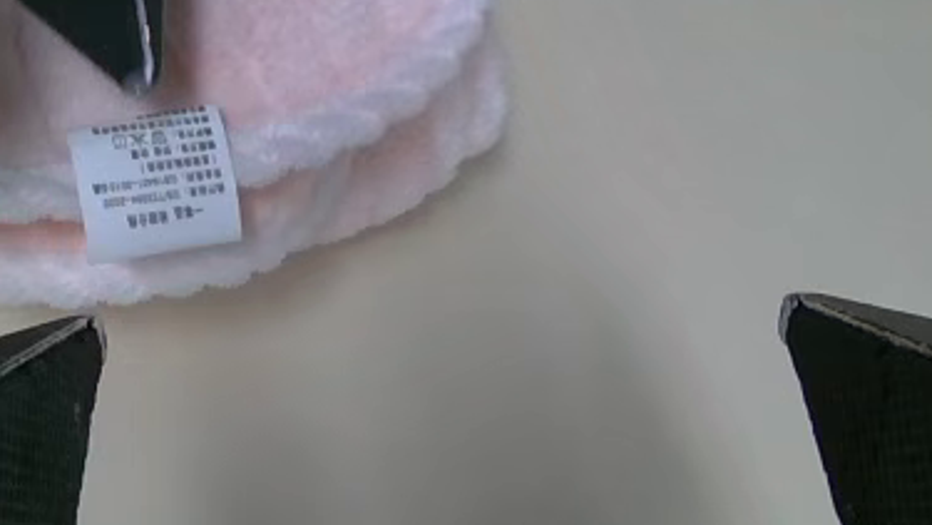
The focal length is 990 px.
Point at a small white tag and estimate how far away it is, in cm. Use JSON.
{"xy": [157, 190], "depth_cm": 17.0}
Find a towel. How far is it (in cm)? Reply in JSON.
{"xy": [296, 36], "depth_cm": 20.6}
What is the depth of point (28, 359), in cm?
8.3
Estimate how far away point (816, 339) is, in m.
0.10
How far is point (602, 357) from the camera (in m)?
0.23
